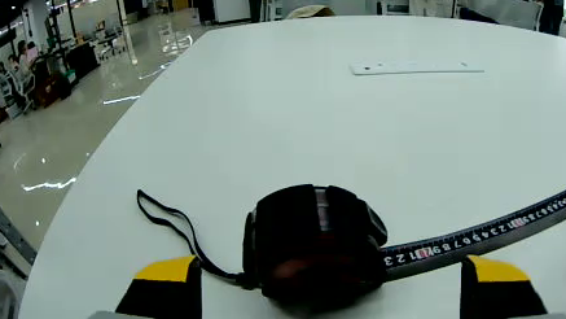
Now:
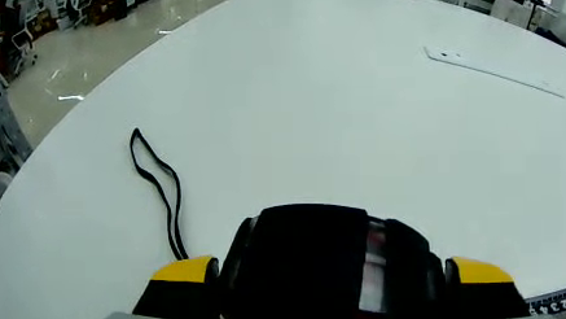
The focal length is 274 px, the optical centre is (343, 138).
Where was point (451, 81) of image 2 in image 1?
[378, 88]
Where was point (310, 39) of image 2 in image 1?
[254, 83]
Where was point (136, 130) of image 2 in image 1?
[139, 191]
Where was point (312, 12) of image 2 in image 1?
[249, 57]
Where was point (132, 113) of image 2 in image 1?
[129, 176]
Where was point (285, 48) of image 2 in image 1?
[236, 96]
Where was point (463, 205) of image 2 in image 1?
[402, 179]
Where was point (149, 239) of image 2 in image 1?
hidden
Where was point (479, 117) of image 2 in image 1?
[406, 110]
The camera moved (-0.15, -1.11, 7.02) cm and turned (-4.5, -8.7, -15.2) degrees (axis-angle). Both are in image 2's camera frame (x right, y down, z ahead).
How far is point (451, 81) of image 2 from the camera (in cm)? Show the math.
Match in image 1: (378, 88)
Lens distortion: too large to triangulate
Depth by eye: about 34.5 cm
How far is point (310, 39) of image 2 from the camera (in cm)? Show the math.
Match in image 1: (254, 83)
Lens distortion: small
Corrected for the turn = (254, 83) rotated by (4.5, 8.7, 15.2) degrees = (316, 47)
Shift in y = 47 - 39 = 8 px, too small to triangulate
Depth by eye: about 39.2 cm
